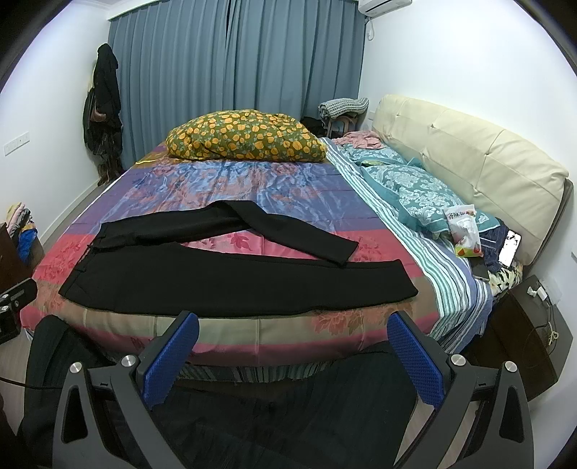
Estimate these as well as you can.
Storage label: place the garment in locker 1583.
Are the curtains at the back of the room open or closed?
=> The curtains are closed.
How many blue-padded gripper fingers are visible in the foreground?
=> Two gripper fingers
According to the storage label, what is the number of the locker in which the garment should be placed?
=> Locker 1583
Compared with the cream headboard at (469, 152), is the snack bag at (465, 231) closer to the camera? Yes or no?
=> Yes.
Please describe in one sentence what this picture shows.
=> A bedroom is seen from behind a gripper, with a black garment spread out on a bed with a colourful cover, a patterned bundle at its far side and a cream headboard to the right.
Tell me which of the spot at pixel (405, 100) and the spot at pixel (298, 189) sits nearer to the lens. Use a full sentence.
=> Looking at the spot at pixel (405, 100) and the spot at pixel (298, 189), what sits nearer the lens is the spot at pixel (298, 189).
